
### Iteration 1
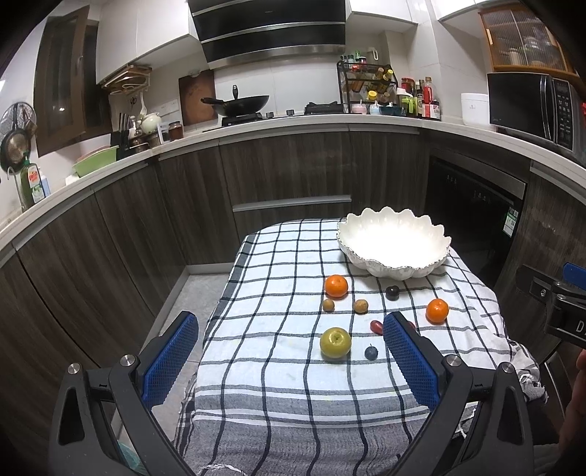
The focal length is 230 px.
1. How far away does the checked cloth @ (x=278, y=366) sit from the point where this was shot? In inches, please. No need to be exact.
I'd estimate 12 in.
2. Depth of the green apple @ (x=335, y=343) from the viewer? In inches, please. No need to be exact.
Somewhere near 12 in.

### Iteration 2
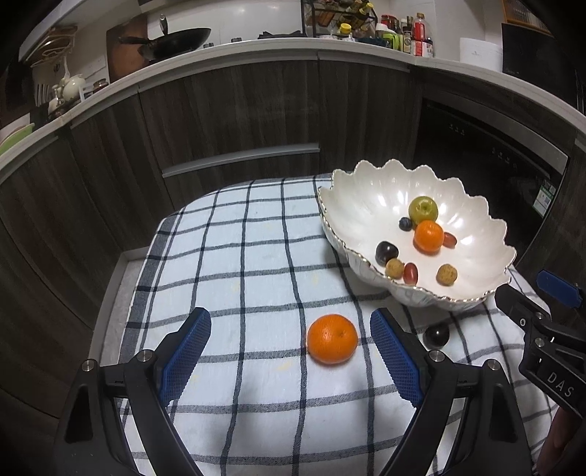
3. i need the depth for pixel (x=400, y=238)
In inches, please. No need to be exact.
Approximately 12 in.
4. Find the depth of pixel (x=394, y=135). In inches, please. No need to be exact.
29 in, roughly.
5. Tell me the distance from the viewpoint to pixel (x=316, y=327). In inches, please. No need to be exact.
Around 7 in.

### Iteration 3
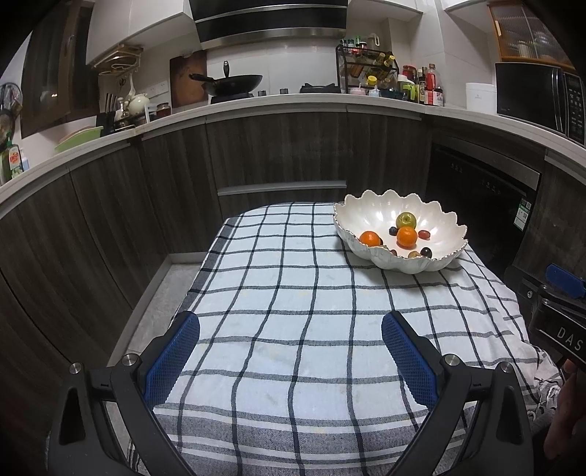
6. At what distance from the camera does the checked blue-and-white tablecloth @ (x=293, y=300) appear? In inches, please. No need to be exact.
The depth is 13 in.
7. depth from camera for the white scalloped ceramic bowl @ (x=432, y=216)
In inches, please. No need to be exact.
Around 18 in.
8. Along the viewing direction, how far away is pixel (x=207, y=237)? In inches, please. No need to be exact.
About 44 in.
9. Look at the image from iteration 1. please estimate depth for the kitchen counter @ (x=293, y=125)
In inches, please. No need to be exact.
Roughly 33 in.
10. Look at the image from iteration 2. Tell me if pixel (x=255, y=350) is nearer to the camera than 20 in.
Yep
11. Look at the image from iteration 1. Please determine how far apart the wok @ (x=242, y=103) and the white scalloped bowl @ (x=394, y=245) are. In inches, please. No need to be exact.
approx 40 in
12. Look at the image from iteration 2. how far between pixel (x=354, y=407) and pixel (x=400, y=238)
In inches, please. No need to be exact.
About 9 in apart.
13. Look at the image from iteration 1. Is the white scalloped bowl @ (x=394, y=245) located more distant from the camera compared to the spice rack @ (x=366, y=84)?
Nope
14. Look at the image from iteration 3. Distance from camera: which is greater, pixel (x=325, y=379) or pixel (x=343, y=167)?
Pixel (x=343, y=167) sits farther back.
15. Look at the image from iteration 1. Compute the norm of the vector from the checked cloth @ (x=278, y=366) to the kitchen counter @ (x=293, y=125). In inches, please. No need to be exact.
They're about 35 in apart.
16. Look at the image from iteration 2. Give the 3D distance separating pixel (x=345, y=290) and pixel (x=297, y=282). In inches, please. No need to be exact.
It comes to 2 in.
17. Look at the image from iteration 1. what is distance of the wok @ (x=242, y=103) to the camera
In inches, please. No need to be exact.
The wok @ (x=242, y=103) sits about 38 in away.
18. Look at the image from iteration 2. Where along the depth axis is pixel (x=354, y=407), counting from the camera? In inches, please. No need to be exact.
It's roughly 6 in from the lens.
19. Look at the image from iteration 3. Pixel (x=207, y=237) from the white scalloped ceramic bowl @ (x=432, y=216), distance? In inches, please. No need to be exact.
Roughly 40 in in a straight line.
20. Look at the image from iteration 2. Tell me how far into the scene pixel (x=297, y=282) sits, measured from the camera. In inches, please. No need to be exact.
Roughly 10 in from the viewpoint.
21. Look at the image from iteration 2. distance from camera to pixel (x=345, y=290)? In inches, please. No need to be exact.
The depth is 10 in.
